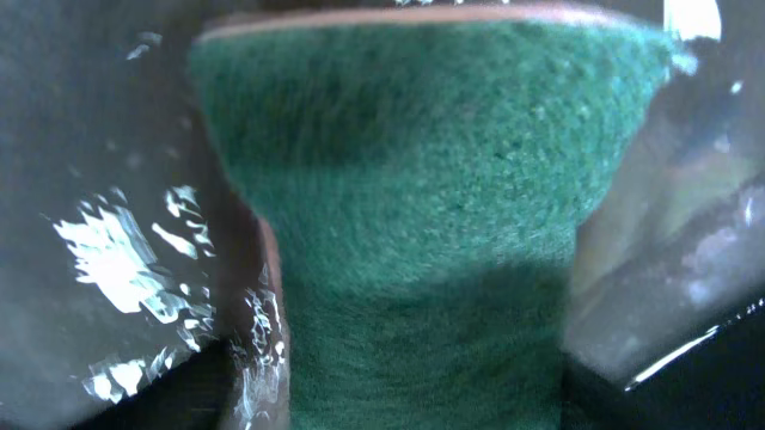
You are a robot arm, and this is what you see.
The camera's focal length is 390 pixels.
The three-part move needed to put the fingertips on the sponge is 7 millimeters right, 55 millimeters up and 5 millimeters back.
